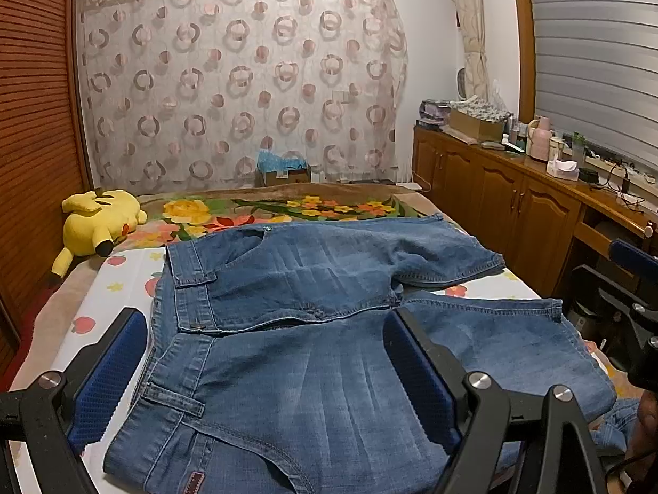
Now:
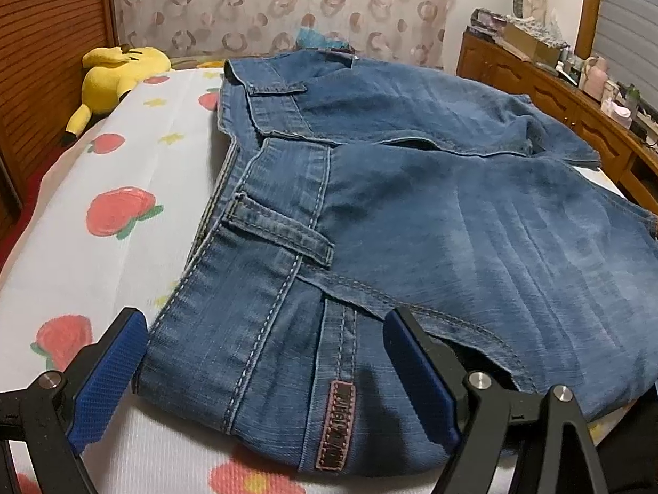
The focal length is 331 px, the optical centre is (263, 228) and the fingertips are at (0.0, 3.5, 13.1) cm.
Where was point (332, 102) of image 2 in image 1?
[232, 289]
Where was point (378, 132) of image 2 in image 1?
[262, 312]
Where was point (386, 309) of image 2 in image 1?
[232, 439]
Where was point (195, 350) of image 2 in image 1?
[129, 454]
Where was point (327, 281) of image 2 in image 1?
[198, 424]
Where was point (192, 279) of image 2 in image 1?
[128, 423]
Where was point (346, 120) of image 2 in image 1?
[242, 303]
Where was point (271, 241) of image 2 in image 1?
[166, 405]
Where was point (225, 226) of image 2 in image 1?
[143, 399]
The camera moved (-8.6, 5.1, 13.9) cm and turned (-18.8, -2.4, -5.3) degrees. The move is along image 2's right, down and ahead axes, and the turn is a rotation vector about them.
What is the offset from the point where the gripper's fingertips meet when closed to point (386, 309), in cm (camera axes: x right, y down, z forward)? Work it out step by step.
Match in image 1: (232, 439)
Lens distortion: too large to triangulate
Depth ≈ 14.2 cm
Right of the camera ≈ 5.7 cm
Down from the camera ≈ 3.8 cm
From the fingertips = (right, down, depth) − fingertips = (5.7, 3.8, 14.2) − (0.0, 3.5, 13.1) = (5.7, 0.3, 1.1) cm
If I closed now, would that point be between the fingertips? no
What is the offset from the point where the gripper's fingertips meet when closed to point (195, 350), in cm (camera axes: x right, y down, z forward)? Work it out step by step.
Match in image 1: (129, 454)
Lens distortion: too large to triangulate
Depth ≈ 12.1 cm
Right of the camera ≈ -2.7 cm
Down from the camera ≈ 4.8 cm
From the fingertips = (right, down, depth) − fingertips = (-2.7, 4.8, 12.1) − (0.0, 3.5, 13.1) = (-2.7, 1.3, -1.0) cm
If I closed now, would that point be between the fingertips? maybe
